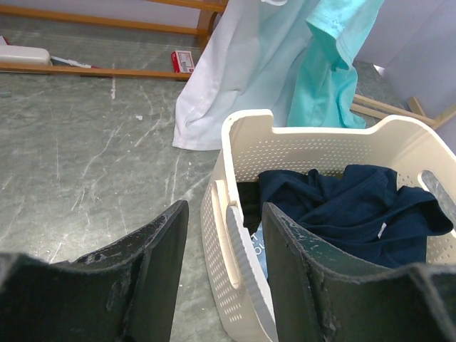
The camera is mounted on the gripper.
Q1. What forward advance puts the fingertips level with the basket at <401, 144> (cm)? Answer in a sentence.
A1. Depth-wise, along the approach, the basket at <401, 144> lies in front of the fingers by 26.0 cm.

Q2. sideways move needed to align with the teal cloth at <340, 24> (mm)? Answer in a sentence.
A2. The lateral shift required before the jaws line up with the teal cloth at <340, 24> is 129 mm right.

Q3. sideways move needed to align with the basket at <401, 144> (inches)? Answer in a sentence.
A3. Measured sideways from the fingers, the position of the basket at <401, 144> is 11.4 in right.

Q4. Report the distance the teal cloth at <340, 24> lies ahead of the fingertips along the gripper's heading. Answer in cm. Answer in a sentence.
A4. Looking down the gripper's axis, the fingertips are behind the teal cloth at <340, 24> by 26.4 cm.

